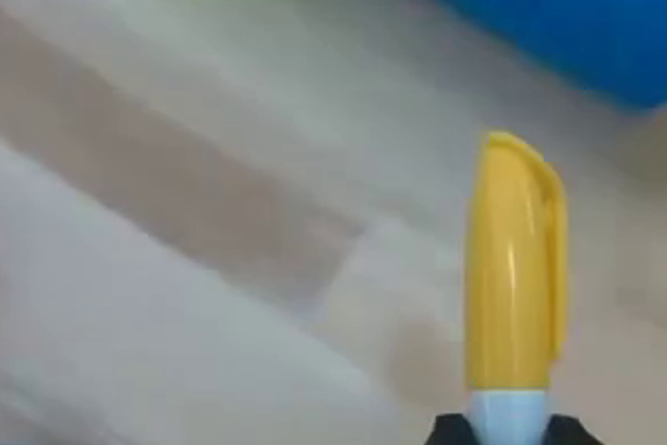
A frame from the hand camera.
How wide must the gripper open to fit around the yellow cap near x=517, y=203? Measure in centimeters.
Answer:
1.5
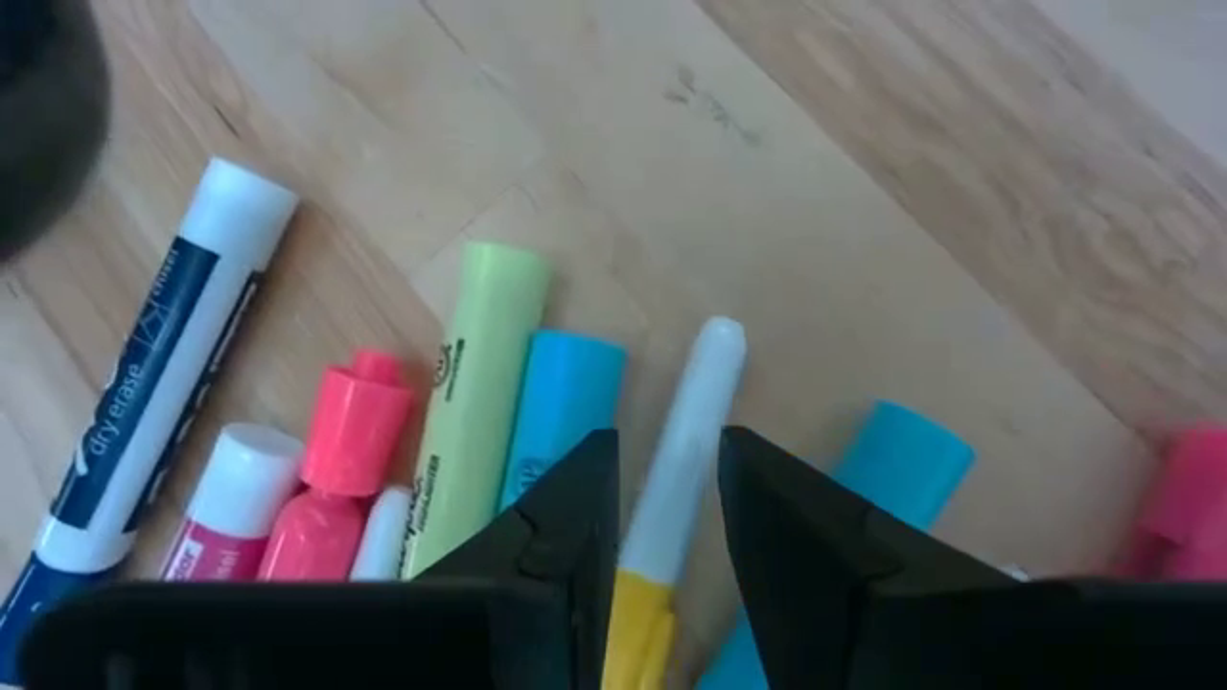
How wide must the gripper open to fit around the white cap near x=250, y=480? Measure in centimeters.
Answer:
1.6
